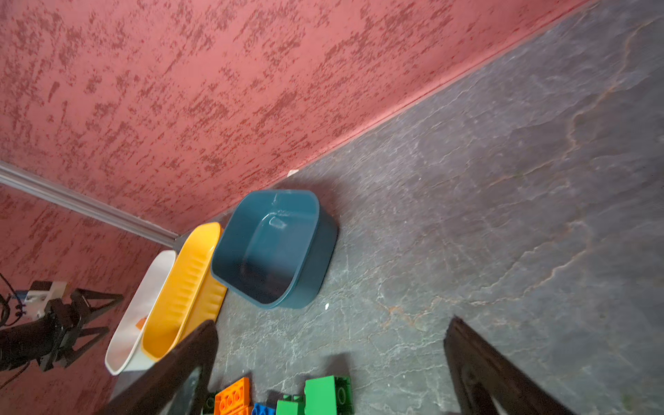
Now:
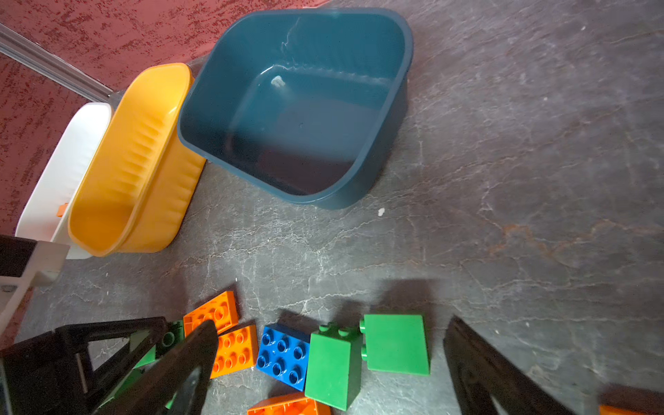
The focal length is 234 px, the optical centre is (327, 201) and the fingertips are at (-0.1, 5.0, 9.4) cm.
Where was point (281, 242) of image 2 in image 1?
[271, 337]
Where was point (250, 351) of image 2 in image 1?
out of view
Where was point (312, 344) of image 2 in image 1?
[277, 409]
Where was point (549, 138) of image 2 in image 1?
[408, 246]
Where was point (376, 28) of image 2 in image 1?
[306, 198]
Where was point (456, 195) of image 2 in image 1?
[365, 289]
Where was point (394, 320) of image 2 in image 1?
[320, 382]
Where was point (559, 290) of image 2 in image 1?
[418, 348]
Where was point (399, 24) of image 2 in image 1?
[312, 197]
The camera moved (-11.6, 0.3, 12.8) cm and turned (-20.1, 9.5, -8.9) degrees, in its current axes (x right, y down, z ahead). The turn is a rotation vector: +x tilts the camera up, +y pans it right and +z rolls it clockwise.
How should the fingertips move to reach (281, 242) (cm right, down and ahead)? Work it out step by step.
Same point in image 1: (271, 337)
Lens distortion: small
Without the rotation = (271, 337) rotated by (20.1, -9.5, 8.9) degrees = (224, 235)
Shift in x = 224 - 281 = -57 px
Pixels from centre = 224 - 327 = -103 px
Depth = (focal length * move right - pixels from centre * move ahead) / shift = (234 * (-11.6) - (-103) * 12.8) / (-57) = (-2714.4 - (-1318.4)) / (-57) = -1396 / (-57) = 24.5 cm
Right of the camera ~ -4.8 cm
Down from the camera ~ 4.0 cm
Offset = (right, down, depth) - fingertips = (-4.8, 4.0, 24.5) - (-0.1, 5.0, 9.4) = (-4.7, -1.0, 15.1) cm
Would closing now pinch that exact spot? no
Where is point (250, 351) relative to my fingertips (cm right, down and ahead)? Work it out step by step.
Same point in image 1: out of view, so can't triangulate
Depth by eye ~ 21.8 cm
Right of the camera ~ -7.2 cm
Down from the camera ~ 13.1 cm
Offset = (right, down, depth) - fingertips = (-7.2, 13.1, 21.8) - (-0.1, 5.0, 9.4) = (-7.1, 8.1, 12.4) cm
Would closing now pinch that exact spot? no
